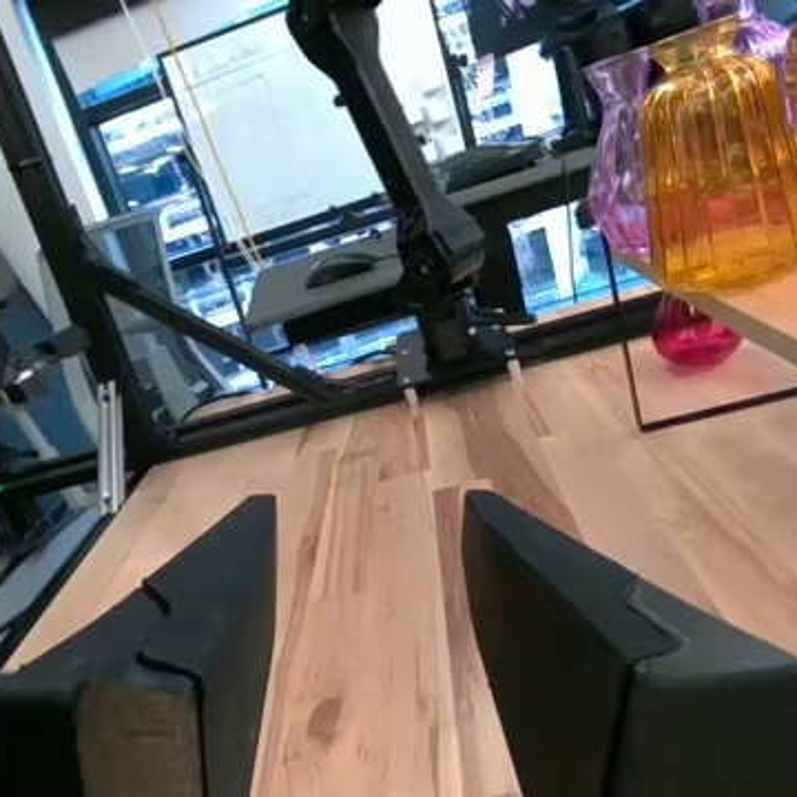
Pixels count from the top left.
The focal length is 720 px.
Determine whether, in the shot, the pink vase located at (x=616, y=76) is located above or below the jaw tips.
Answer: above
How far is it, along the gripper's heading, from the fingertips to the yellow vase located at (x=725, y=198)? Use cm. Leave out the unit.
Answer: 21.5
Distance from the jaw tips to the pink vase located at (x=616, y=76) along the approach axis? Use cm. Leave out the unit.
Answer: 34.6
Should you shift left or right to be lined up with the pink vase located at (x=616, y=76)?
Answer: right
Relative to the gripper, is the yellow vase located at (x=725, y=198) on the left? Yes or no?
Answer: no
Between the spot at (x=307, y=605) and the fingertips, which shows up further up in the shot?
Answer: the fingertips
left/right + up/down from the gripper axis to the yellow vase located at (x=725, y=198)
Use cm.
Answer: 16.5 right and 3.0 up
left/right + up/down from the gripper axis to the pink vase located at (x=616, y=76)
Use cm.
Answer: 16.5 right and 8.5 up
